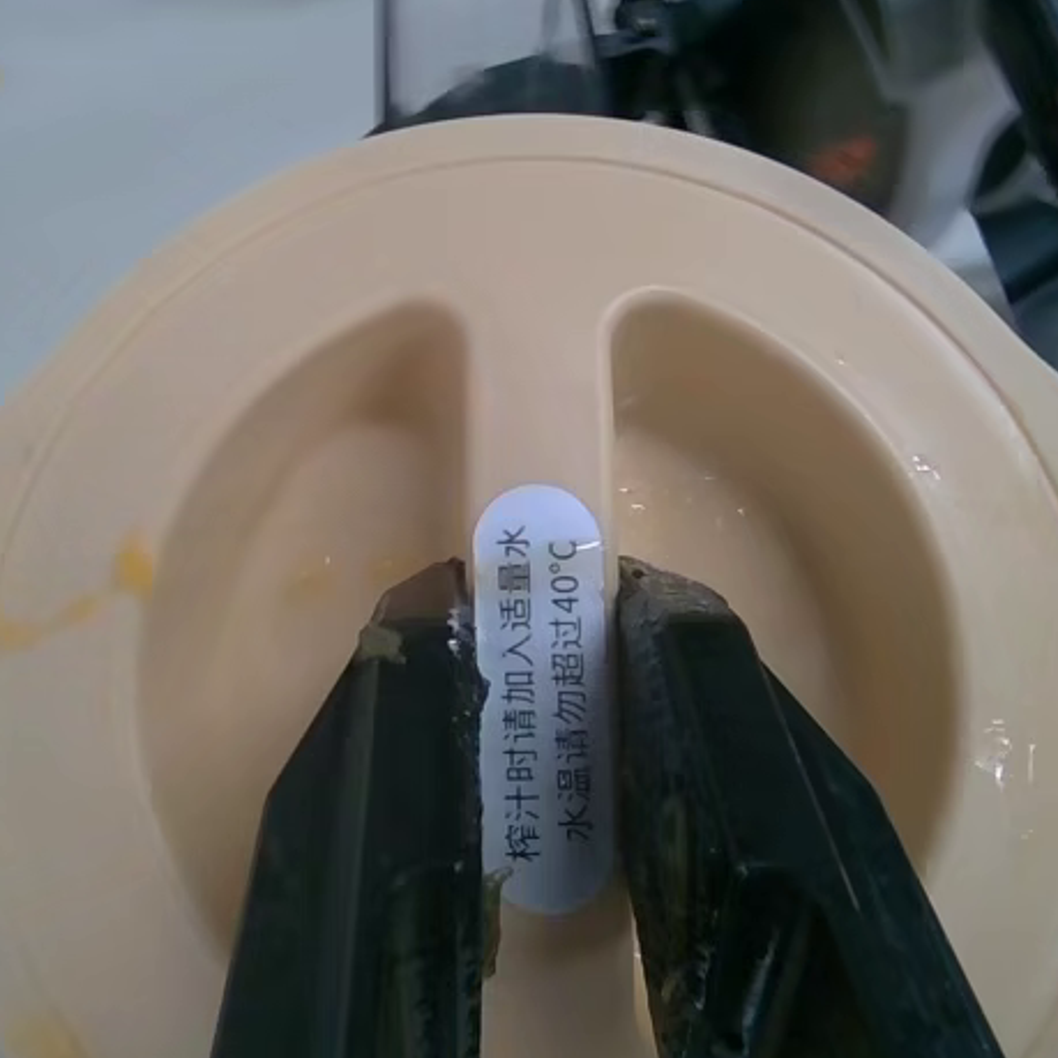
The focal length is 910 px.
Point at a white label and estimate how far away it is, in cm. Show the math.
Position in the image: (535, 540)
Edge pixels: (537, 484), (551, 913)
Span in the image = √((551 - 537)² + (913 - 484)²) = 429 px
Physical span ≈ 4.2 cm
Distance = focal length × physical span / span in the image = 910 × 4.2 / 429 = 8.9 cm
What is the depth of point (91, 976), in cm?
8.7
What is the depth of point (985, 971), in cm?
8.7
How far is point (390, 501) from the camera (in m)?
0.115
